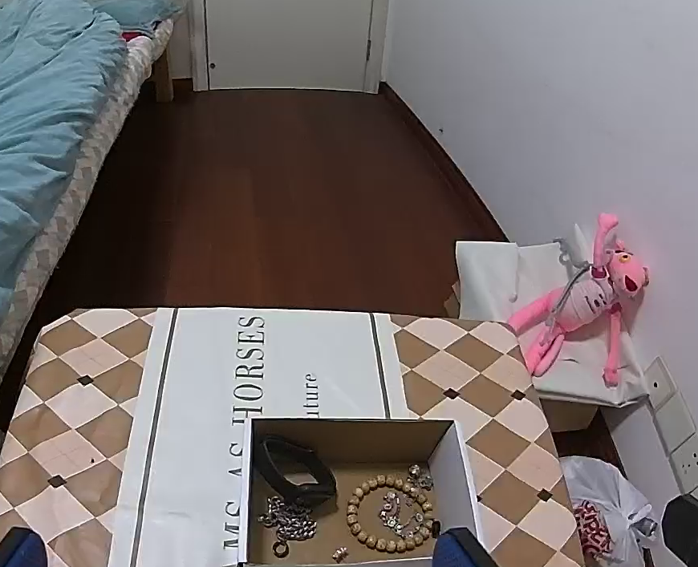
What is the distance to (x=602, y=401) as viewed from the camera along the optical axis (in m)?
0.893

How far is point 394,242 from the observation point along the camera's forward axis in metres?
1.490

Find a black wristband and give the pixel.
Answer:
[298, 475]

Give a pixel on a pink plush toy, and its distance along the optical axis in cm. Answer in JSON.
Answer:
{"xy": [586, 311], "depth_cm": 94.2}

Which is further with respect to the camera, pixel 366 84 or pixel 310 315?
pixel 366 84

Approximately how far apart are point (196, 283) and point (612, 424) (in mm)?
1065

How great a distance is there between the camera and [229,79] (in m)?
2.297

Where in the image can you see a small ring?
[342,553]

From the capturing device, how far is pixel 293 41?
7.301 feet

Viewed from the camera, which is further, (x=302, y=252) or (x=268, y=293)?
(x=302, y=252)

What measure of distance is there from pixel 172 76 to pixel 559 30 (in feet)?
5.990

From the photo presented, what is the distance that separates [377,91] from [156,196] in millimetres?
1461

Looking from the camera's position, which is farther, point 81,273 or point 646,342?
point 81,273

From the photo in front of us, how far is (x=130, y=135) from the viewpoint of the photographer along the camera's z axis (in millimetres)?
1856

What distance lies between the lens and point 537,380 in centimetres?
88.8

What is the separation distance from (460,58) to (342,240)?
2.766ft

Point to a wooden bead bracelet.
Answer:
(390, 516)

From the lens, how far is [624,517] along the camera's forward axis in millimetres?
714

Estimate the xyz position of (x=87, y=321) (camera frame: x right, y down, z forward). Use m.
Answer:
(-0.295, 0.036, 0.504)

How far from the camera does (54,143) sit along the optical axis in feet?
2.180

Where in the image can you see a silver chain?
[287, 524]

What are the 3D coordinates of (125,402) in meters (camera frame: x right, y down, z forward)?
(-0.217, 0.113, 0.435)
